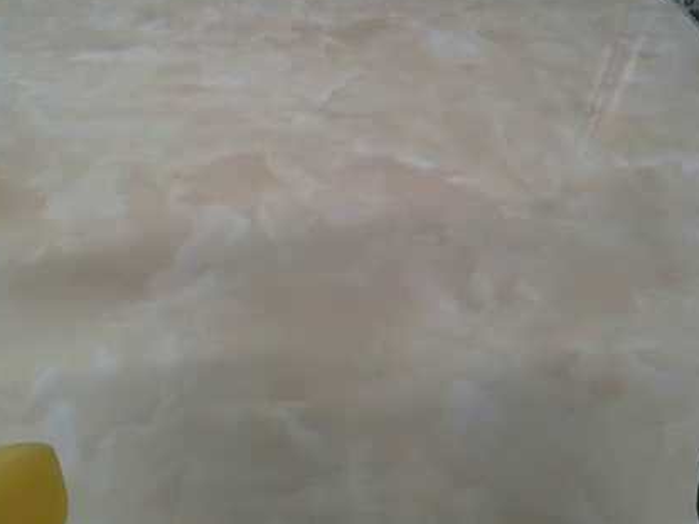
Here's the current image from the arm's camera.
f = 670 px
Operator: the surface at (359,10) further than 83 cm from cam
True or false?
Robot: False
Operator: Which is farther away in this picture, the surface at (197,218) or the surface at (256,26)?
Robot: Probably the surface at (256,26).
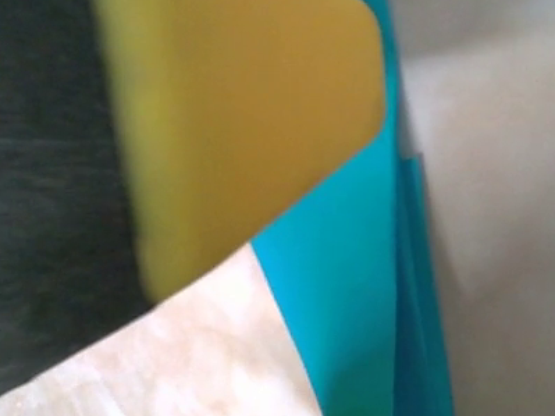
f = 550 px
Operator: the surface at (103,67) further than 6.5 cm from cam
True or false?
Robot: False
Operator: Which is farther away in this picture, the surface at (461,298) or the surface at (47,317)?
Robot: Probably the surface at (461,298).
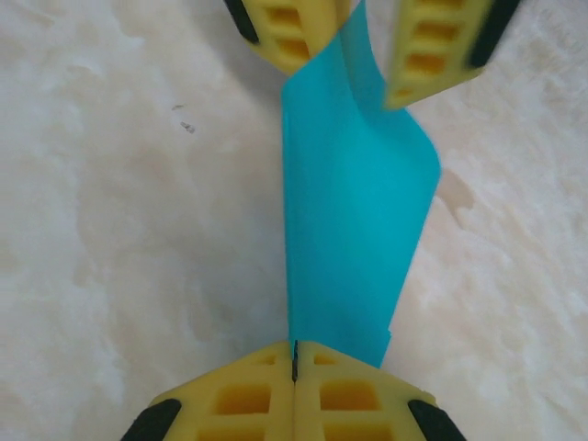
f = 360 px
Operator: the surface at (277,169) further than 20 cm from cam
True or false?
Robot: False
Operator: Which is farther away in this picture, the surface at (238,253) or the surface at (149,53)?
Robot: Probably the surface at (149,53).
